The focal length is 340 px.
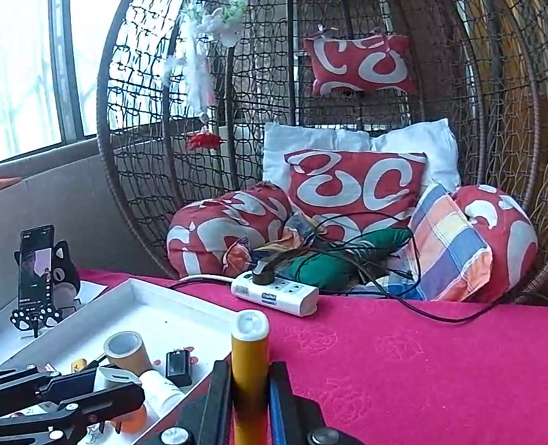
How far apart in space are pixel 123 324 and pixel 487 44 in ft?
3.580

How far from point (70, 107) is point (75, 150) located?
158 mm

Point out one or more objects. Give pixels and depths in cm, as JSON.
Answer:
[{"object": "stand", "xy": [65, 270], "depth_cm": 51.6}, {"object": "tray", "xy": [164, 303], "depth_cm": 48.7}, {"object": "yellow tube", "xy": [250, 394], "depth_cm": 9.7}]

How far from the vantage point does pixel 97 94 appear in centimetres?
61.3

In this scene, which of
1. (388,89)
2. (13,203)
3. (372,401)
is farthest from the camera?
(388,89)

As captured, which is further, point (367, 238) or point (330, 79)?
point (330, 79)

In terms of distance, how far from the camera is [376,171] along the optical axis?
874 millimetres

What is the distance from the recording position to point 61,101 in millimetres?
789

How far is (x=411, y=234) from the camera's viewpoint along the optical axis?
71.2 cm

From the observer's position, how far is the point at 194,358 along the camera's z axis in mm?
392

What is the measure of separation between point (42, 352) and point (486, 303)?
652 mm

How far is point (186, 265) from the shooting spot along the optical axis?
600 mm

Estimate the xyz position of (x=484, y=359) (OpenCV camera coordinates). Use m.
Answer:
(0.259, 0.151, 0.331)

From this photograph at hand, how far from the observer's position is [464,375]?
1.031ft

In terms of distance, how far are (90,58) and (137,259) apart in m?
0.724

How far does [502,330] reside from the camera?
371 millimetres

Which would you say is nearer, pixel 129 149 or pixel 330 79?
pixel 129 149

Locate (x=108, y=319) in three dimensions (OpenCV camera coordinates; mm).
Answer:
(-259, 145, 473)
